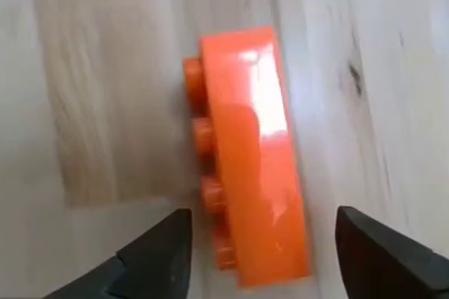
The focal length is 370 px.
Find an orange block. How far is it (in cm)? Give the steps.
Location: (251, 156)
Edges: (227, 33), (265, 282)
Span in pixels = √((265 - 227)² + (282 - 33)²) = 252 px
Actual span ≈ 6.4 cm
Depth = focal length × actual span / span in pixels = 370 × 6.4 / 252 = 9.4 cm
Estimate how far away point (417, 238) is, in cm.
12.8
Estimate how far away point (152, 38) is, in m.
0.121
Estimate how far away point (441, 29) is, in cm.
12.8
